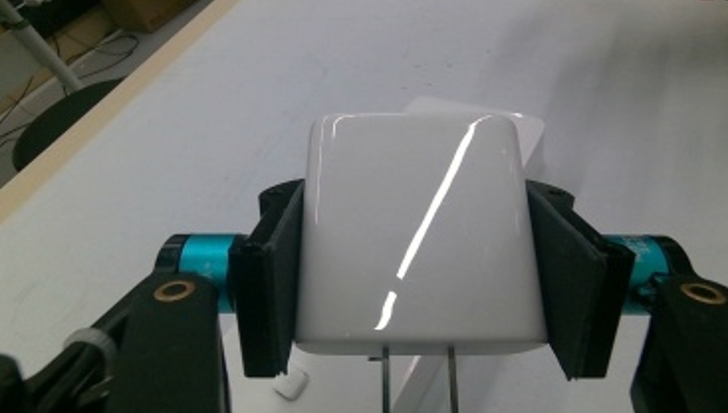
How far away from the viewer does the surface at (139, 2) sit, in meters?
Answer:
2.253 m or so.
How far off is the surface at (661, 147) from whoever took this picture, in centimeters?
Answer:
About 24.8 cm from the camera.
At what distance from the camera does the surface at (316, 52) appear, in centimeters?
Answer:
Maybe 41.1 cm.
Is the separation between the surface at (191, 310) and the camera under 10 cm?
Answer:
yep
